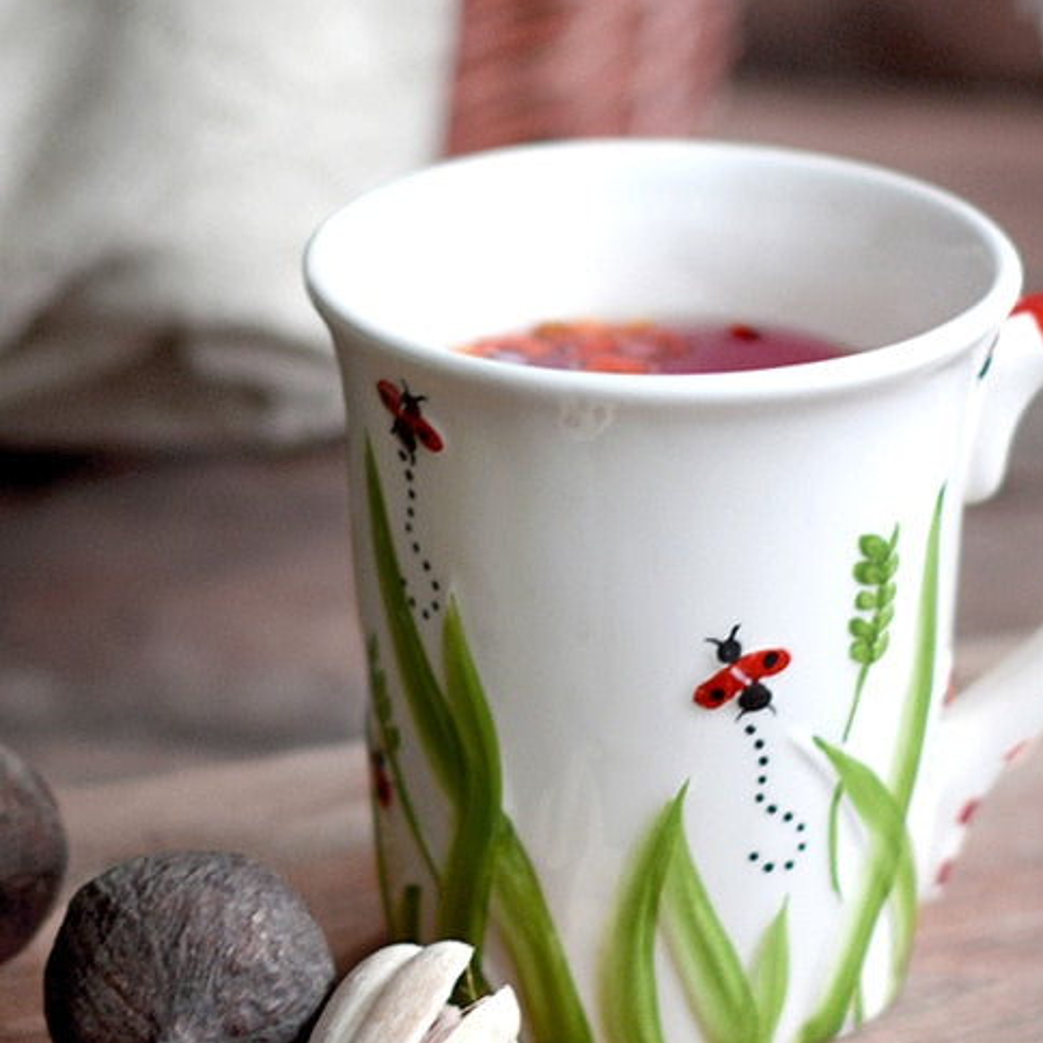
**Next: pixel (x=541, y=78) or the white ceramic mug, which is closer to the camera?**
the white ceramic mug

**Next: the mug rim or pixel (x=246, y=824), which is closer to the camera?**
the mug rim

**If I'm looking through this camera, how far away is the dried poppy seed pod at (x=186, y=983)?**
roughly 19.2 inches

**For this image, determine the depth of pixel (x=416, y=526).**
roughly 19.9 inches

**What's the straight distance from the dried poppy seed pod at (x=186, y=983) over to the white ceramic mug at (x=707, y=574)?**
roughly 3.4 inches

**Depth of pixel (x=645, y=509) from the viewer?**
roughly 19.2 inches

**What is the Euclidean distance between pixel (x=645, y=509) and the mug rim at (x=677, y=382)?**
roughly 0.8 inches

